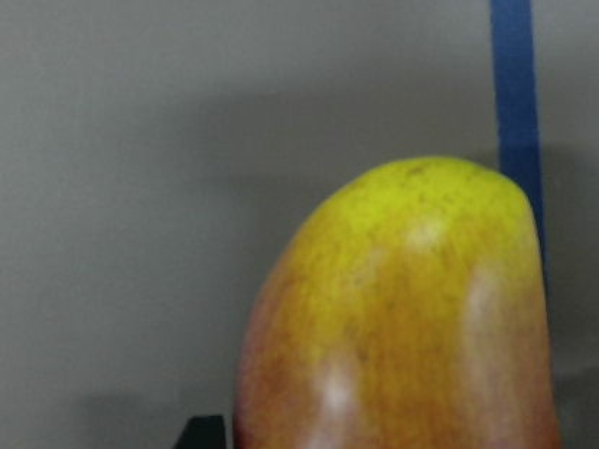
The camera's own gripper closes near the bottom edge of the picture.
(1) Alignment to the mango, two components please: lateral and vertical.
Solution: 0.8 cm left; 4.1 cm up.
